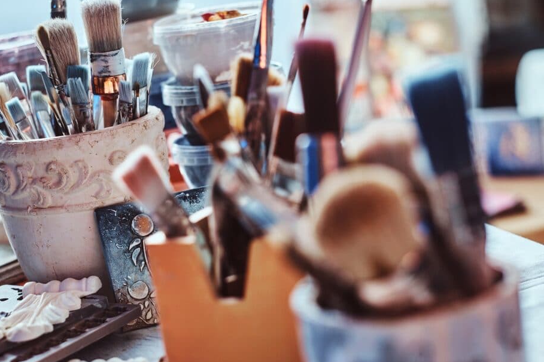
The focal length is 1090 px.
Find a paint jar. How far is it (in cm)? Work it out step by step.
Position in the image: (64, 194)
Endpoints: (15, 251), (151, 106)
Span in pixels = √((151 − 15)² + (251 − 106)²) = 199 px
True span ≈ 17.0 cm
Depth = focal length × true span ÷ span in pixels = 1090 × 17.0 ÷ 199 = 93.1 cm
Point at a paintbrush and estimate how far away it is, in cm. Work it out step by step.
Position in the image: (453, 175)
Endpoints: (433, 70), (475, 292)
Span in pixels = √((475 − 433)² + (292 − 70)²) = 226 px
True span ≈ 13.1 cm
Depth = focal length × true span ÷ span in pixels = 1090 × 13.1 ÷ 226 = 63.2 cm
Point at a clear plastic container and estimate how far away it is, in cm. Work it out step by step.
Position in the image: (205, 40)
Endpoints: (161, 53), (254, 27)
Span in pixels = √((254 − 161)² + (53 − 27)²) = 97 px
True span ≈ 9.7 cm
Depth = focal length × true span ÷ span in pixels = 1090 × 9.7 ÷ 97 = 109.0 cm
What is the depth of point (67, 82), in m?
0.912
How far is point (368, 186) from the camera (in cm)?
60.9
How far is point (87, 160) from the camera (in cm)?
92.2
